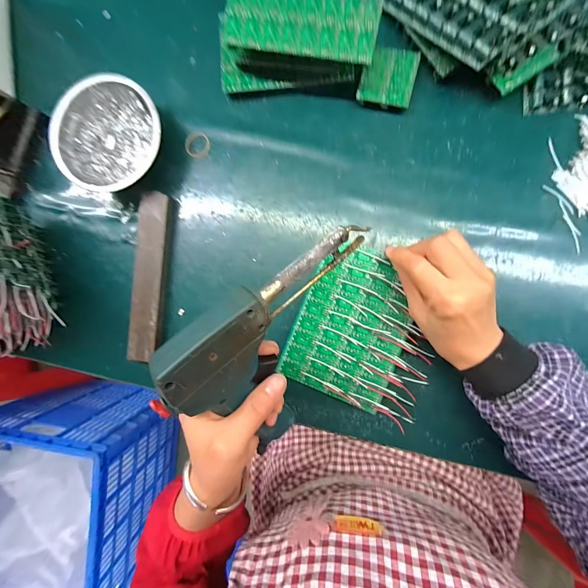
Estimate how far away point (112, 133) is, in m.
0.29
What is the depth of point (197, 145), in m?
0.32
